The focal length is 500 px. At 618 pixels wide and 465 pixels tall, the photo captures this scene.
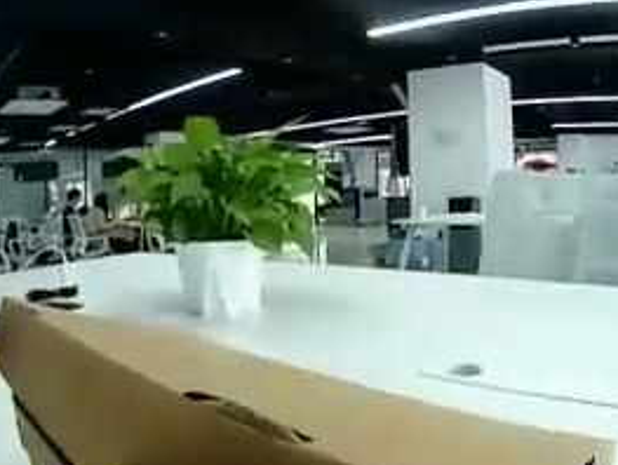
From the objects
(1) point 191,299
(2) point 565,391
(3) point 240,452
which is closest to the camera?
(3) point 240,452

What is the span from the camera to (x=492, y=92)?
217.68 inches

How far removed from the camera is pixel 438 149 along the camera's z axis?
5.71 m

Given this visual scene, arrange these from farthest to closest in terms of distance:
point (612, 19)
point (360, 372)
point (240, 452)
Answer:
point (612, 19)
point (360, 372)
point (240, 452)

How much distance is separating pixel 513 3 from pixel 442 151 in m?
2.33

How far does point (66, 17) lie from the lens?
140.35 inches

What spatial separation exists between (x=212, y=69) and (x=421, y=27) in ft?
7.49

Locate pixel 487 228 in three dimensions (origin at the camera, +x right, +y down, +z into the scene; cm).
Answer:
(43.2, -1.2, 114.8)

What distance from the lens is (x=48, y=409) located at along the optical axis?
0.17 metres

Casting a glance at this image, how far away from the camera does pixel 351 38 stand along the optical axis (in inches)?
179.66

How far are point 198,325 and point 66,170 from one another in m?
5.96

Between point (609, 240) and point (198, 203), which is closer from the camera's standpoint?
point (198, 203)

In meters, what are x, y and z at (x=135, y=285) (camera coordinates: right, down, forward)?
(-0.422, 0.124, 1.144)

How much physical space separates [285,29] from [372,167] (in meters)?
2.14

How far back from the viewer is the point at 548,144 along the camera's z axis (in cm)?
557.6

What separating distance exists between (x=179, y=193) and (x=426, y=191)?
530.4cm

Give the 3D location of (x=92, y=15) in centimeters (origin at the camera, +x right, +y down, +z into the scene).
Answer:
(-183.9, -186.3, 362.8)

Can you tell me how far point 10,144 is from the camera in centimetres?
543.1

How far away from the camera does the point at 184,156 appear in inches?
30.46

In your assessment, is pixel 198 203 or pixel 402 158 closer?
pixel 198 203

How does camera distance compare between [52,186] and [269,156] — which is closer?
[269,156]

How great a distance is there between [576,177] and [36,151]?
6.26 meters

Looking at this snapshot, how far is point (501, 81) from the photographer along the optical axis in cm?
570.0
